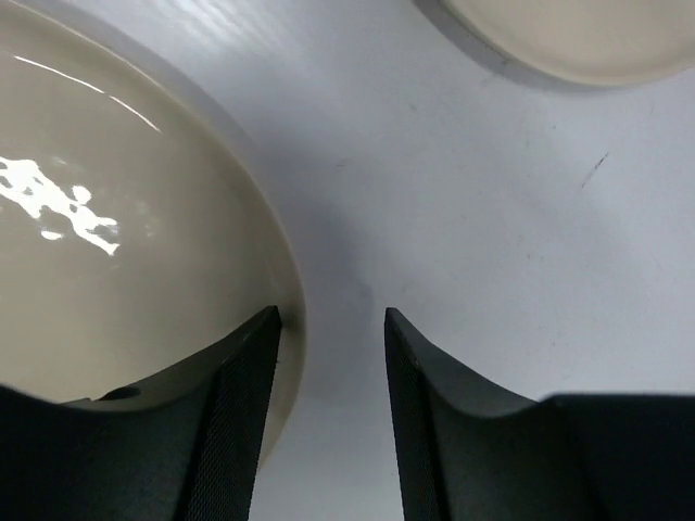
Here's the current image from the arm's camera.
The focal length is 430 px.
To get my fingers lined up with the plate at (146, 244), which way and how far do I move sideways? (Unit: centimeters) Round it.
left 6 centimeters
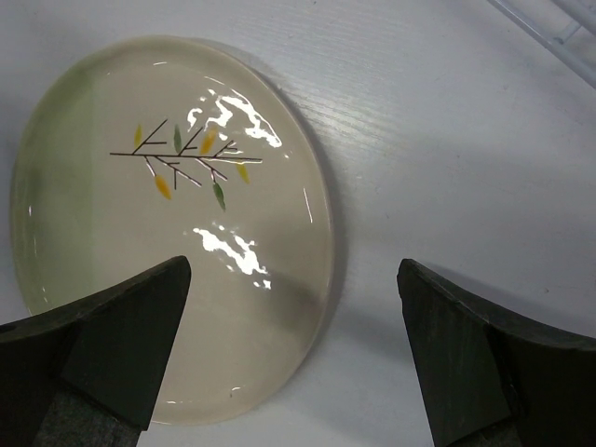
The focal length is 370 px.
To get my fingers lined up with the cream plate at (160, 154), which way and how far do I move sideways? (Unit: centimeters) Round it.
left 8 centimeters
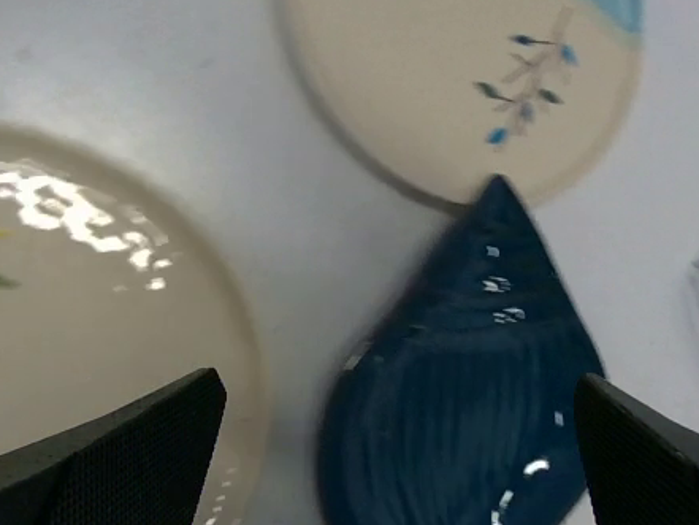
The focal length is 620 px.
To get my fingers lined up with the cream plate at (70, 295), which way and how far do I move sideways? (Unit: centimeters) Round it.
left 13 centimeters
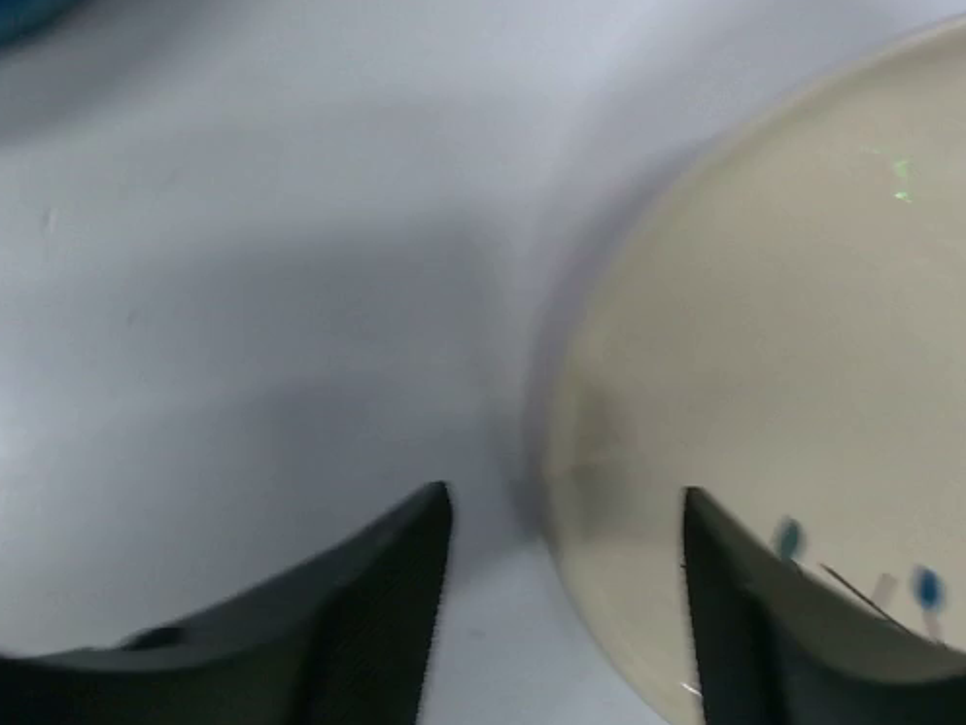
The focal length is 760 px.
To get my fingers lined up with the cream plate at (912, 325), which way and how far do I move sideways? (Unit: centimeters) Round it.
right 9 centimeters
